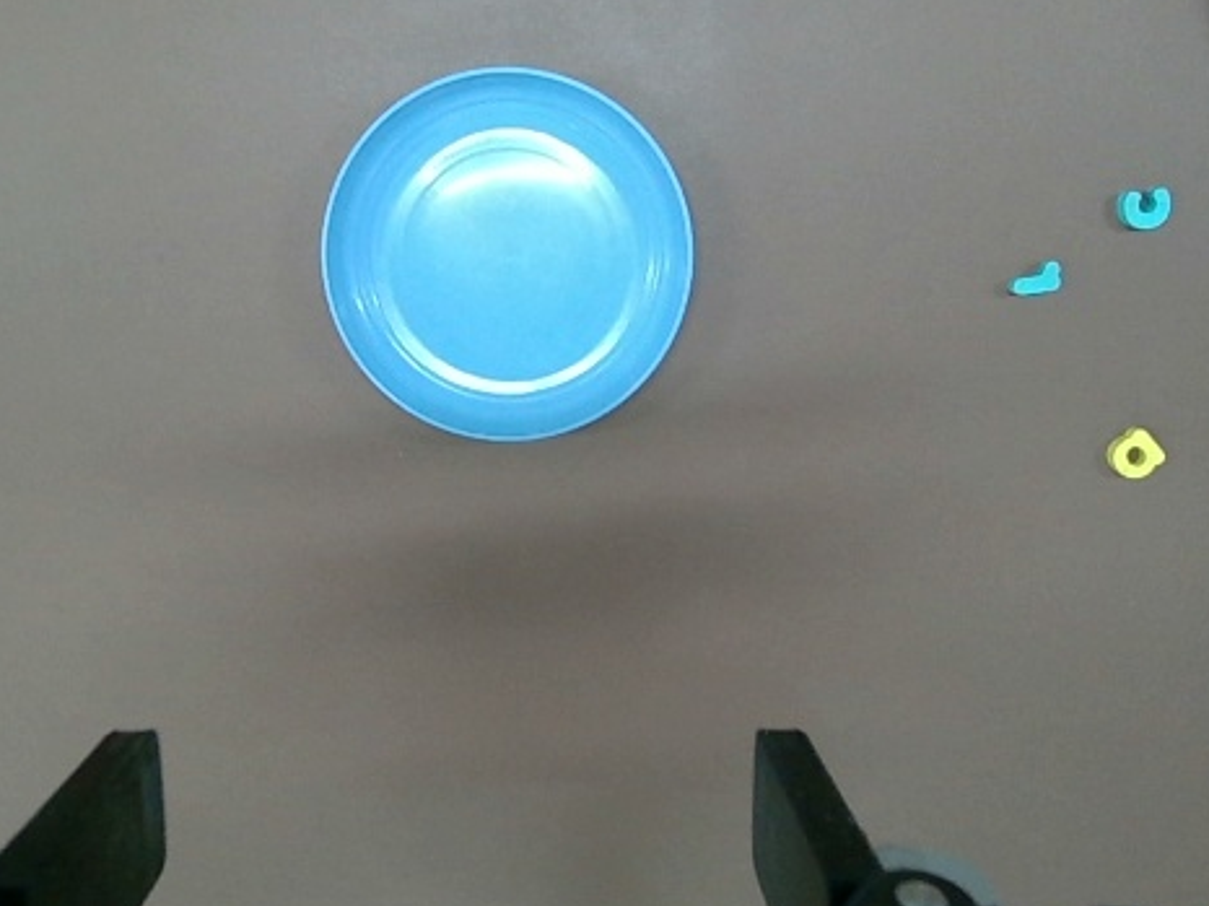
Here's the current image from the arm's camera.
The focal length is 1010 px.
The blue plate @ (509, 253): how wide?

~19.9 centimeters

